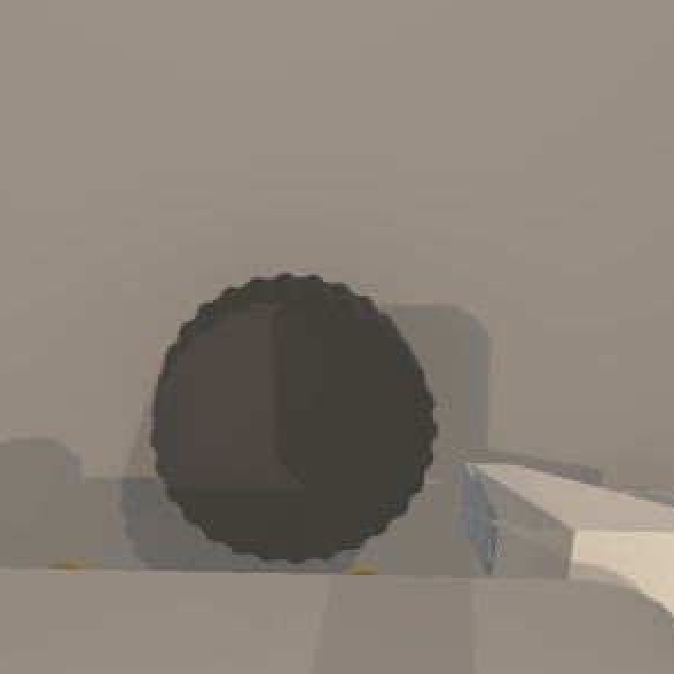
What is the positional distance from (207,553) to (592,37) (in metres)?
0.138

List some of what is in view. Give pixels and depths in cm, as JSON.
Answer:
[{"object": "cap", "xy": [292, 420], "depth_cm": 18.5}]

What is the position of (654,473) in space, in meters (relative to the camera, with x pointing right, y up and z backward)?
(0.070, -0.030, -0.219)

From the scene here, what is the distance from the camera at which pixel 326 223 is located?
0.192 m

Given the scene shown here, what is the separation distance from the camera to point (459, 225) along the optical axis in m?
0.196

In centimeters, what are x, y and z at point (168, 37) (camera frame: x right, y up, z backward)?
(-3.3, 5.9, -17.6)

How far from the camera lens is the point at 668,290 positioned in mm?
205

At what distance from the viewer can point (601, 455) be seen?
0.710 feet

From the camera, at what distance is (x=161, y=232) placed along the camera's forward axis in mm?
189

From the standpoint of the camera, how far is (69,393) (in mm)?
198

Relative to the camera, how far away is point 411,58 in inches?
7.22

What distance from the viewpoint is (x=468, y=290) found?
200mm

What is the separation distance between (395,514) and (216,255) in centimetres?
6.4
